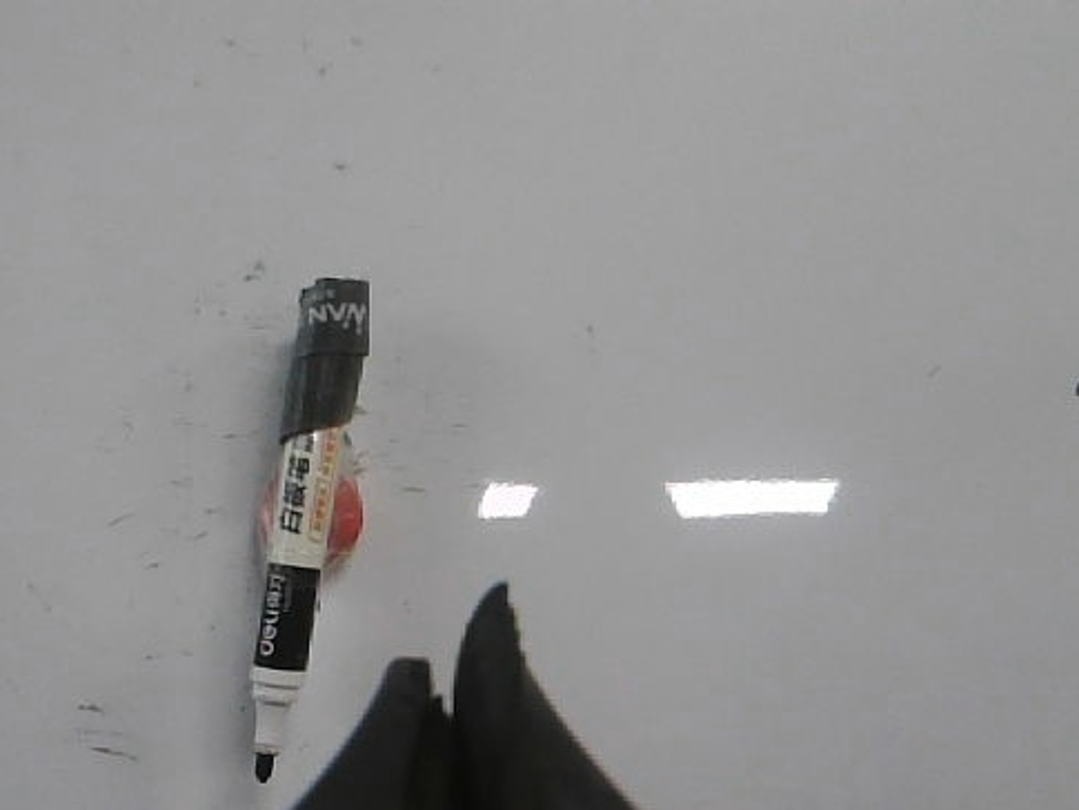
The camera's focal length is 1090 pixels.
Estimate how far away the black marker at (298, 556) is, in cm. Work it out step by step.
True size ≈ 14.2 cm
Opposite edges: (264, 780), (341, 279)
Size in pixels = √((341 - 264)² + (780 - 279)²) = 507 px
Depth = focal length × true size / size in pixels = 1090 × 14.2 / 507 = 30.5 cm
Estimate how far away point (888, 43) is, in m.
0.35
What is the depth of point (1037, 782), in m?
0.34
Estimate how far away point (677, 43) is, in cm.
34.6
